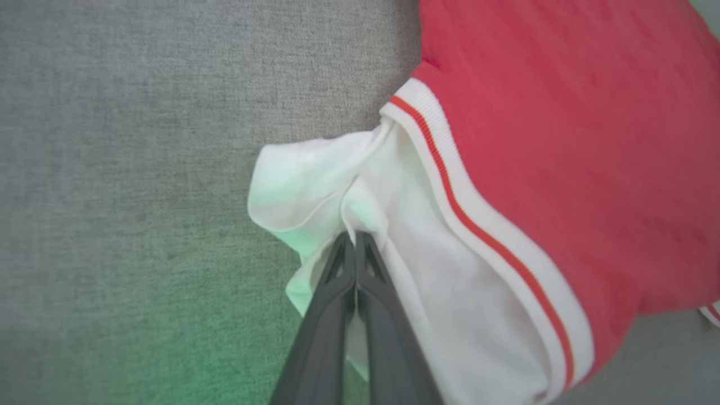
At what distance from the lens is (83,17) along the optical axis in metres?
0.095

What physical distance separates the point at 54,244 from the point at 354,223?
97 millimetres

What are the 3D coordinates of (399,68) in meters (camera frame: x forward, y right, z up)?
(0.117, 0.017, 0.054)

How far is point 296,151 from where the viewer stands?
10.0 centimetres

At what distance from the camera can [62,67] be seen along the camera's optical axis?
91mm

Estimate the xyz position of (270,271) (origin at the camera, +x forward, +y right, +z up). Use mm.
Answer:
(93, -30, -26)

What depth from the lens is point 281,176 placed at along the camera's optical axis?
0.096m

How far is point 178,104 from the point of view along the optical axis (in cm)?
9.6

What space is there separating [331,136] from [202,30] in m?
0.064

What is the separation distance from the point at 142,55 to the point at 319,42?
0.066 m

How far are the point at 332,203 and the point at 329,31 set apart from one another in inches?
2.86

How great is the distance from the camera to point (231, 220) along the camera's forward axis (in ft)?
0.307

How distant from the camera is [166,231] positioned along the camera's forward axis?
0.089m

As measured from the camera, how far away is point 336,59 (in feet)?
0.366

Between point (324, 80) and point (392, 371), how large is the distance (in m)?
0.099

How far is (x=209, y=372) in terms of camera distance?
0.281 feet

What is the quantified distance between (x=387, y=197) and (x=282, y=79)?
61 mm

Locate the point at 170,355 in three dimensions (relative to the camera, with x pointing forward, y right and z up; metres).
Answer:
(0.084, -0.060, -0.050)
